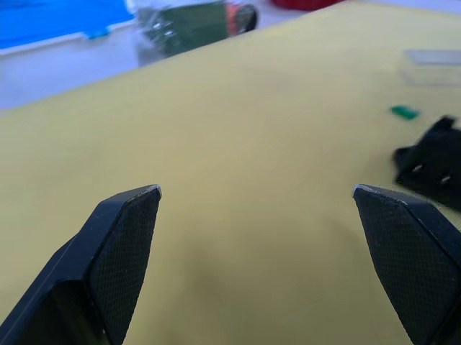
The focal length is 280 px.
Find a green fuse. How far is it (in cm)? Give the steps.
Pixel: (404, 111)
Edges: (392, 107), (416, 117)
Size in pixels = √((416 - 392)² + (117 - 107)²) = 26 px
Physical size ≈ 2.1 cm
Distance from the camera = focal length · physical size / size in pixels = 280 · 2.1 / 26 = 22.6 cm
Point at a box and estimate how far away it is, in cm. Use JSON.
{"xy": [430, 167], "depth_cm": 16.1}
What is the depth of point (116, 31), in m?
0.340
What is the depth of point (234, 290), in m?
0.099
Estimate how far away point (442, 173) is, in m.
0.158
